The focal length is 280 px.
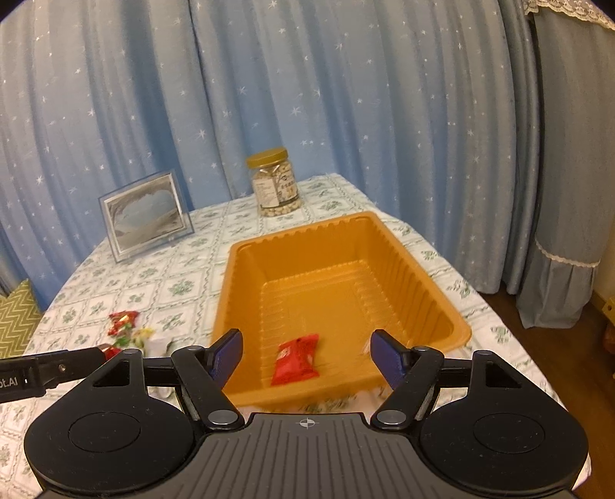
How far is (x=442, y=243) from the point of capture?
3.810 feet

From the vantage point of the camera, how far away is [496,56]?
2.223 feet

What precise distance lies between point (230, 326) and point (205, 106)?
0.709 m

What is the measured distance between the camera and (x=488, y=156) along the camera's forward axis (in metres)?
0.936

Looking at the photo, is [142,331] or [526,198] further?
[526,198]

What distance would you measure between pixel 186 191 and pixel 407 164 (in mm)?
736

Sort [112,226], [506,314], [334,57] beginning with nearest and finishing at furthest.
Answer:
[112,226]
[334,57]
[506,314]

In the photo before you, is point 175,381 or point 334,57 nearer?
point 175,381

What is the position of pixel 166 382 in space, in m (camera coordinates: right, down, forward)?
(-0.046, 0.038, 0.082)

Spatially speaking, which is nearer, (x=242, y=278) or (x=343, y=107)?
(x=242, y=278)

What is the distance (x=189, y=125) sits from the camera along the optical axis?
2.322 ft

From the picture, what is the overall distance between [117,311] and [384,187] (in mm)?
908

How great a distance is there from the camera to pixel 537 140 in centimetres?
78.2

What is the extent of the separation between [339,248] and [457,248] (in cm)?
104.1

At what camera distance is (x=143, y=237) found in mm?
605

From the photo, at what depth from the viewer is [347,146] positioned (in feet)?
2.945

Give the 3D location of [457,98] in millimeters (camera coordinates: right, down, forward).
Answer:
(560, -618, 827)

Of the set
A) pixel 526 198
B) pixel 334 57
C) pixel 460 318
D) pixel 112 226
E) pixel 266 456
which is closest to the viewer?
pixel 266 456

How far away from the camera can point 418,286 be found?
26.1cm

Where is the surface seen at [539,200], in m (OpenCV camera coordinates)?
(0.979, -0.275, 0.890)

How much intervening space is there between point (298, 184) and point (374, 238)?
1.620ft

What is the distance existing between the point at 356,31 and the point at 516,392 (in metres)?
1.008

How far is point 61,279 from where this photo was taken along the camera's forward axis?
907 mm
